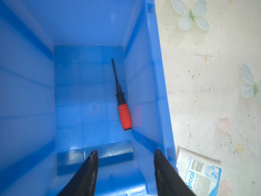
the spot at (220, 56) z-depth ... 28 centimetres
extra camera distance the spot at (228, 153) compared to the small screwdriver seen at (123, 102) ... 6 centimetres
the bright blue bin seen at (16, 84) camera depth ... 10 centimetres
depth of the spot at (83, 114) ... 19 centimetres
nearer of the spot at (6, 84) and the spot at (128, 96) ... the spot at (6, 84)
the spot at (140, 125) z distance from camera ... 16 centimetres
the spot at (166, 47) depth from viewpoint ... 24 centimetres
